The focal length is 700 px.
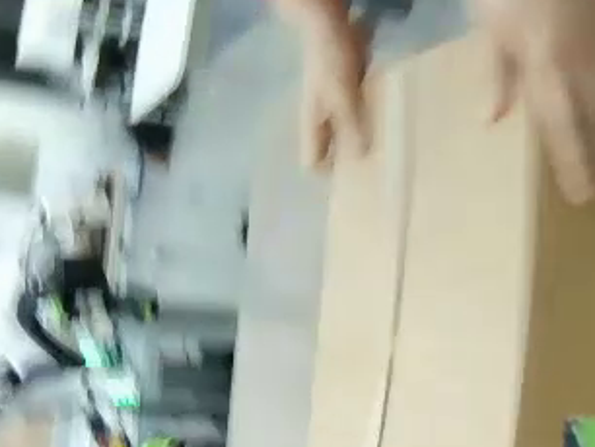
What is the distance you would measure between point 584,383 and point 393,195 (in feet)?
0.630

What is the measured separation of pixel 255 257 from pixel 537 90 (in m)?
0.697

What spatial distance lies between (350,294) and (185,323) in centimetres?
196.5

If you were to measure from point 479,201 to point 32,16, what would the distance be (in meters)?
4.720

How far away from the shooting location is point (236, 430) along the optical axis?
1.019 m

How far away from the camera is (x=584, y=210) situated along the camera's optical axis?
0.389 metres

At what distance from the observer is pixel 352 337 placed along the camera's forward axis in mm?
530

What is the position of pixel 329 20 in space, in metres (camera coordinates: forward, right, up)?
(0.560, 0.025, 0.166)

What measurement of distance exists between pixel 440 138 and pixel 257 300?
22.92 inches

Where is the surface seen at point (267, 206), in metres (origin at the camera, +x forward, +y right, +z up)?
(0.997, -0.043, 0.023)

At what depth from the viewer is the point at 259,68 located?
11.680ft

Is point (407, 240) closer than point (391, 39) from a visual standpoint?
Yes

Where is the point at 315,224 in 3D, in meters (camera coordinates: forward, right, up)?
(0.843, 0.022, -0.001)

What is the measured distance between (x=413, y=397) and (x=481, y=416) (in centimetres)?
7.1

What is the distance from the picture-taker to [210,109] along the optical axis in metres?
4.277

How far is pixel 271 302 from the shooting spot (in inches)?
37.50

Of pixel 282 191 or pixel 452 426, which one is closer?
pixel 452 426

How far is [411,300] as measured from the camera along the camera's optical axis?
0.470 m

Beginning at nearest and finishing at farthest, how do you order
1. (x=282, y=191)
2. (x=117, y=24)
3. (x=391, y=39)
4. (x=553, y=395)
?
1. (x=553, y=395)
2. (x=282, y=191)
3. (x=391, y=39)
4. (x=117, y=24)

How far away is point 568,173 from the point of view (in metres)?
0.372

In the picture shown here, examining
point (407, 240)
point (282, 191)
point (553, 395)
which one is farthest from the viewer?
point (282, 191)

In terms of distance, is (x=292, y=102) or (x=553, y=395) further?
(x=292, y=102)

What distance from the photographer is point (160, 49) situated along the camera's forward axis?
1844mm
